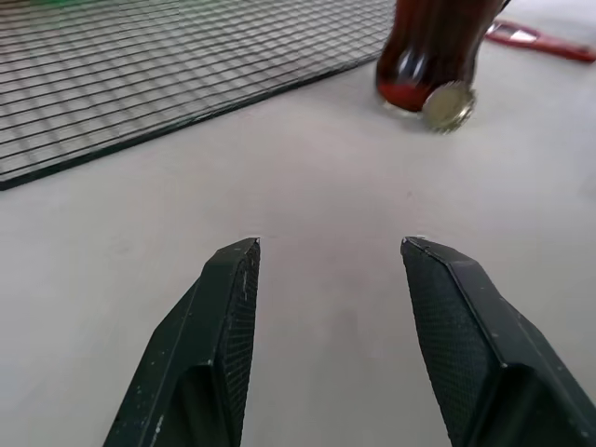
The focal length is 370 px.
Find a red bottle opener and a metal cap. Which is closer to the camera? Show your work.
Red bottle opener: pixel (507, 33), depth ≈ 29.9 cm
Metal cap: pixel (448, 107), depth ≈ 20.2 cm
Depths: 20.2 < 29.9
Answer: metal cap
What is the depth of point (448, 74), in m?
0.200
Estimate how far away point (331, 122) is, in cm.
19.8
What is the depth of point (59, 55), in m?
0.228
